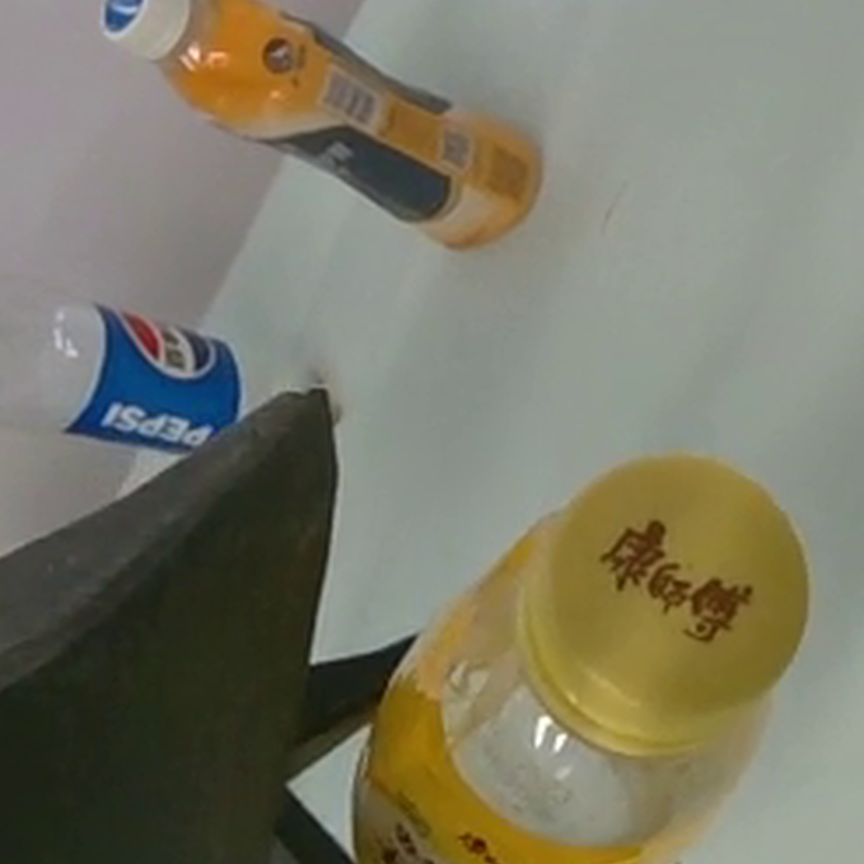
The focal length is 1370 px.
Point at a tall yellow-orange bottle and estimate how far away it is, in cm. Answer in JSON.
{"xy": [257, 68], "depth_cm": 53.6}
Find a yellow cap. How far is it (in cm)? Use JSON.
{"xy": [662, 599], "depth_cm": 14.9}
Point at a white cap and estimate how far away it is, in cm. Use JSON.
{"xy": [141, 15], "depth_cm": 51.0}
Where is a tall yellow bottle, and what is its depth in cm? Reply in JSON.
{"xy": [568, 722], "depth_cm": 15.8}
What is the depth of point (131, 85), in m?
0.778
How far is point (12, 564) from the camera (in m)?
0.098
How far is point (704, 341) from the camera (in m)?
0.586
